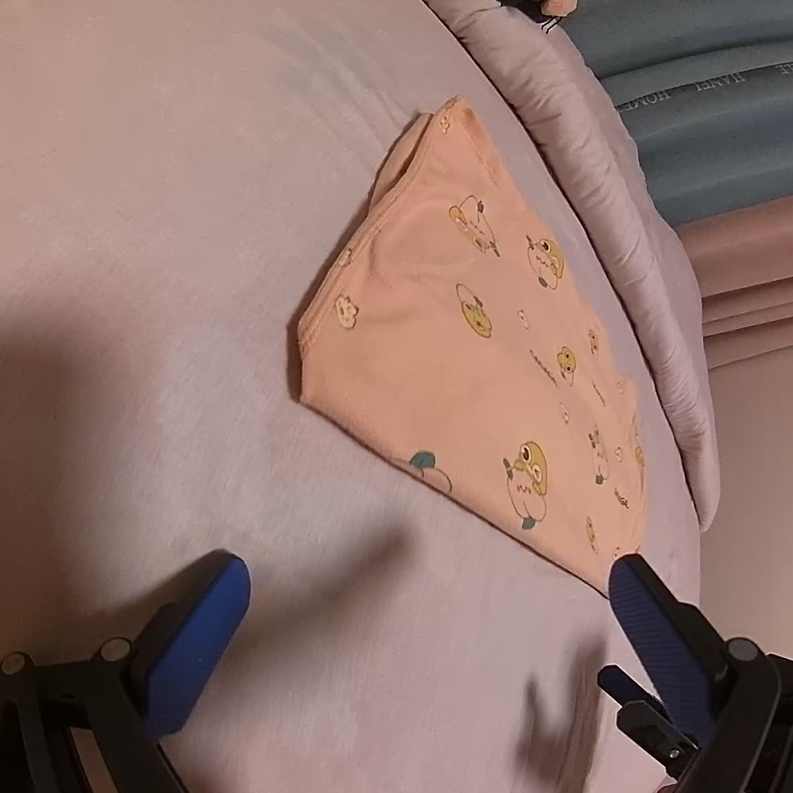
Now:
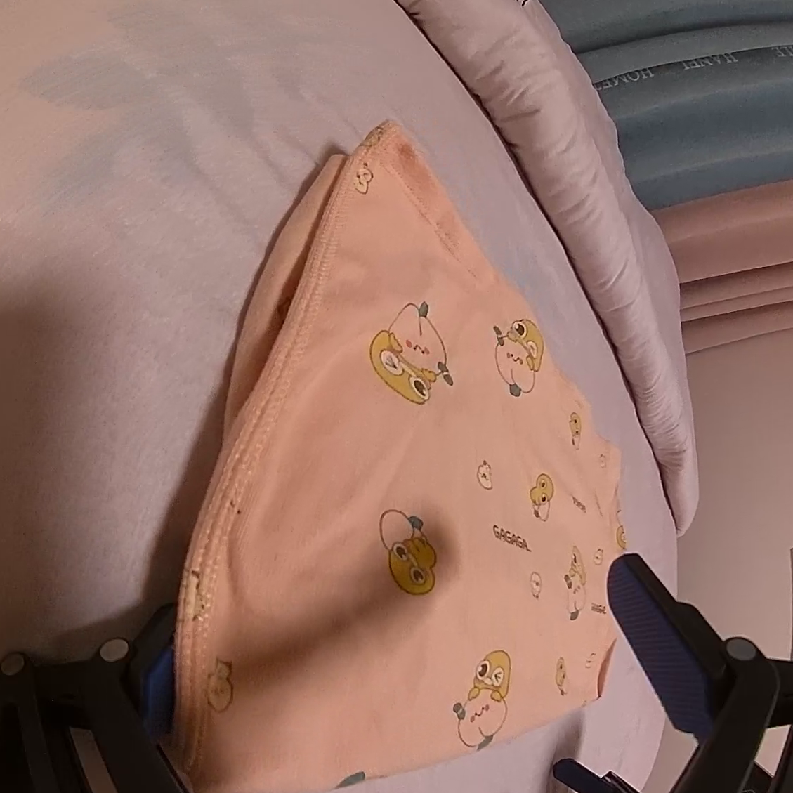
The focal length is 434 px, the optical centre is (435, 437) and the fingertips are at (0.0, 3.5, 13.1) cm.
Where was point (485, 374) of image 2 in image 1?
[520, 261]
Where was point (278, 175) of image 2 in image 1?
[391, 119]
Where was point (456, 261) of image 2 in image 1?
[498, 190]
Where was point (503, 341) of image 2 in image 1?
[533, 247]
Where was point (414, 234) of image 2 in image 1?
[472, 165]
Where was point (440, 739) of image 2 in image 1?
[494, 485]
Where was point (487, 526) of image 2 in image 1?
[525, 346]
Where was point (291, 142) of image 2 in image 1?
[397, 104]
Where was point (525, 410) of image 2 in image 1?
[551, 298]
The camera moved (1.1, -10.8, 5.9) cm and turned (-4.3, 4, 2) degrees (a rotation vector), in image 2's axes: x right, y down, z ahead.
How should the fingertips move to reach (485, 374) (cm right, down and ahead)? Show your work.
Match in image 1: (520, 261)
Lens distortion: too large to triangulate
Estimated depth ≈ 19.7 cm
Right of the camera = (x - centre x) × depth / focal length = (485 - 435) × 19.7 / 434 = 2.3 cm
Down from the camera = (y - centre y) × depth / focal length = (374 - 437) × 19.7 / 434 = -2.9 cm
Offset = (right, down, depth) - fingertips = (2.3, -2.9, 19.7) - (0.0, 3.5, 13.1) = (2.3, -6.4, 6.6) cm
Would the fingertips close on that exact spot? no
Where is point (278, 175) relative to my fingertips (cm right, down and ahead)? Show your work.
Match in image 1: (391, 119)
Lens distortion: too large to triangulate
Estimated depth ≈ 13.1 cm
Right of the camera ≈ -5.8 cm
Down from the camera ≈ -9.6 cm
Offset = (right, down, depth) - fingertips = (-5.8, -9.6, 13.1) - (0.0, 3.5, 13.1) = (-5.8, -13.1, 0.0) cm
Would the fingertips close on that exact spot? no
